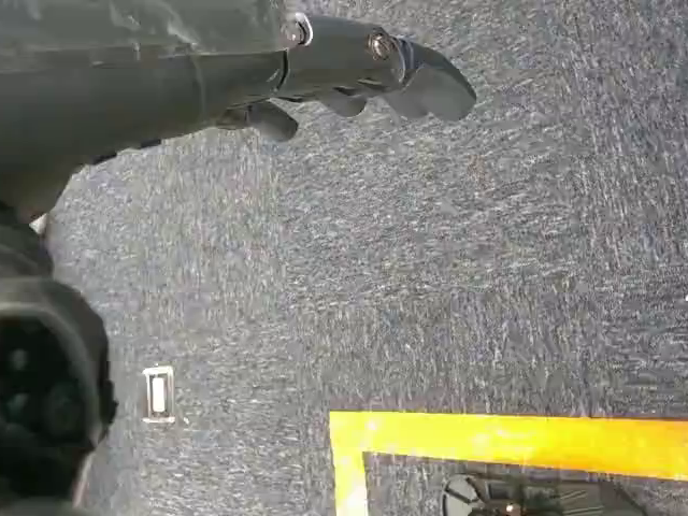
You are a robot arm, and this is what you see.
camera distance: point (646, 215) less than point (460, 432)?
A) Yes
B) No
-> A
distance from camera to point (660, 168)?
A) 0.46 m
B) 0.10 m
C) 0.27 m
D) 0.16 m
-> A
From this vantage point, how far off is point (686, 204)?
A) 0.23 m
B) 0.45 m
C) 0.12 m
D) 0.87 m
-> B
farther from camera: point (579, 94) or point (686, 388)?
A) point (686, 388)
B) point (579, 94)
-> B
